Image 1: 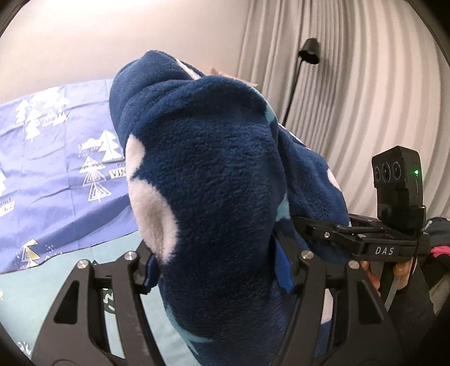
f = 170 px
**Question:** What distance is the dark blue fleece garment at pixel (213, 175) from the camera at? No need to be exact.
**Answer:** 7 cm

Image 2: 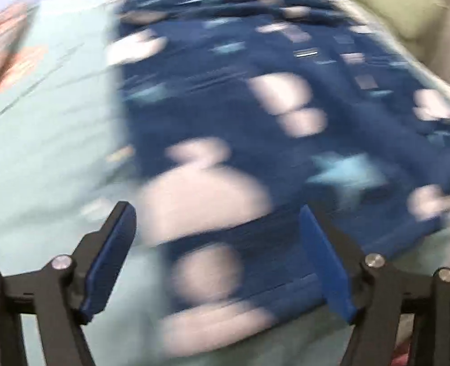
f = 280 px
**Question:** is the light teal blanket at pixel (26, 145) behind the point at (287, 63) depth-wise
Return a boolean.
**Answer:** false

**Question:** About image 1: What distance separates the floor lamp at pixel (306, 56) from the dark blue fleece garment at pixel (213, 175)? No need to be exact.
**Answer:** 104 cm

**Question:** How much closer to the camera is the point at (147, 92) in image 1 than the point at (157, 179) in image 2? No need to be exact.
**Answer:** 10 cm

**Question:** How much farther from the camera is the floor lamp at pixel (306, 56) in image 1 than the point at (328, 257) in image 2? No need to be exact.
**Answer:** 61 cm

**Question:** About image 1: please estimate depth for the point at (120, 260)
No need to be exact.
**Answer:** 7 cm

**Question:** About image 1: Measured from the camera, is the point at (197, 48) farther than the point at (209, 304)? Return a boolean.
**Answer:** true

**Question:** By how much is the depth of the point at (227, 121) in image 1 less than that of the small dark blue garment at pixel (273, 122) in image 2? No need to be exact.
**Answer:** 14 cm

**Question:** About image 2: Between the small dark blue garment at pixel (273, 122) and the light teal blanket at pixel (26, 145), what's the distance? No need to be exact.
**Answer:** 23 cm

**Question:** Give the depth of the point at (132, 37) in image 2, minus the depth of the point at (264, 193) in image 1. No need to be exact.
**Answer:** 20 cm

